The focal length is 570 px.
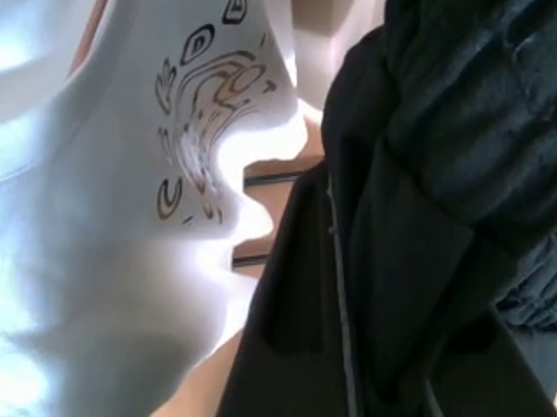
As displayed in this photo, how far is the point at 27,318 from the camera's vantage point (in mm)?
222

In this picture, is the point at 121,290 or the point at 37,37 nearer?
the point at 37,37

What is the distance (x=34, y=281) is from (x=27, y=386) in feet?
0.13

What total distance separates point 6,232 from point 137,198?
0.12 metres

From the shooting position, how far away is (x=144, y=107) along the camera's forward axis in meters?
0.32

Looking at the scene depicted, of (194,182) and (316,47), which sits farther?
(316,47)

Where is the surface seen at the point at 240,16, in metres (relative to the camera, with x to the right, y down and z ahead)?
(-0.025, -0.131, 0.388)

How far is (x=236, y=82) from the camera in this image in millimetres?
481

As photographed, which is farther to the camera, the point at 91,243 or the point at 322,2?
the point at 322,2

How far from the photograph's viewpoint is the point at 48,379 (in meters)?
0.24

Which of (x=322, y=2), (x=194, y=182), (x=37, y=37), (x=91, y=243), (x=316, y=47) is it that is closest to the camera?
(x=37, y=37)

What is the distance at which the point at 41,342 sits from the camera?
23.3 centimetres

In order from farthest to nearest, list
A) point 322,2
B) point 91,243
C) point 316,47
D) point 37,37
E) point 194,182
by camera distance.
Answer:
point 316,47 > point 322,2 > point 194,182 > point 91,243 > point 37,37

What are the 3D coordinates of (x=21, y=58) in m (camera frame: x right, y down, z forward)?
(-0.085, -0.050, 0.195)

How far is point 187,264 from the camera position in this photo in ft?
1.42

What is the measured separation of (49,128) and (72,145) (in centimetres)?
2.1

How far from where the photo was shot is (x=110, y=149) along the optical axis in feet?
0.90

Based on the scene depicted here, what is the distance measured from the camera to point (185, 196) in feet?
1.33

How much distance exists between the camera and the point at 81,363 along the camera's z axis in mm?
267

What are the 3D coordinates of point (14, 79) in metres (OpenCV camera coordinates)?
(-0.086, -0.043, 0.193)

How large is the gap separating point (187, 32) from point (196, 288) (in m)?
0.21

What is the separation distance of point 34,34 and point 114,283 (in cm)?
14.2

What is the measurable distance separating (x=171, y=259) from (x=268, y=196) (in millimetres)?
785
